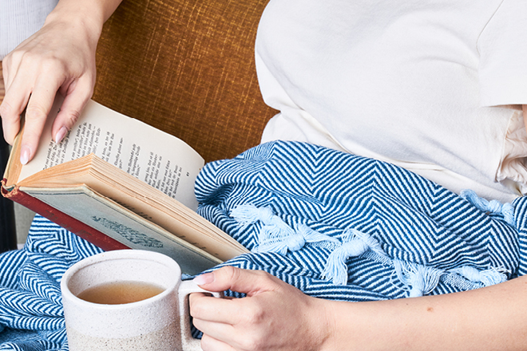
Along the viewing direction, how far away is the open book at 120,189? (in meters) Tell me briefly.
Around 0.644 meters.
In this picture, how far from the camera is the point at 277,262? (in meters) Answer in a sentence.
It's 0.714 meters away.
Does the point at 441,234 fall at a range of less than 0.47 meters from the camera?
No
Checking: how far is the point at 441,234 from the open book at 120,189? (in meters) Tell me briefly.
Straight line: 0.260 meters.
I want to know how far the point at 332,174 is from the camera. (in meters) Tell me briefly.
0.791 meters, roughly.
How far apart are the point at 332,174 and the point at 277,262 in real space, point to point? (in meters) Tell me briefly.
Looks like 0.114 meters.
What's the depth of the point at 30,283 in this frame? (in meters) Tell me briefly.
Somewhere near 0.757 meters.
